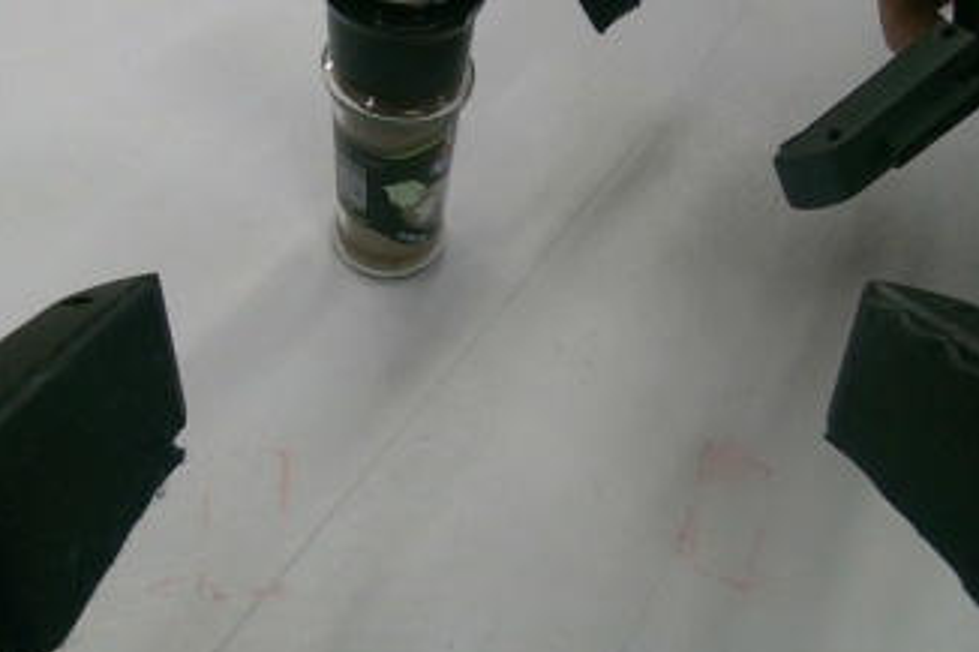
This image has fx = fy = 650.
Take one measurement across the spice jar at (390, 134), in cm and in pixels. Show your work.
True size ~ 3.4 cm
Opposite edges: (334, 129), (453, 141)
Size in the image = sqrt((453 - 334)**2 + (141 - 129)**2) = 120 px
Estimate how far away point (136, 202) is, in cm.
24.2
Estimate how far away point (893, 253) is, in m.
0.279
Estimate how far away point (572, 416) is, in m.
0.223
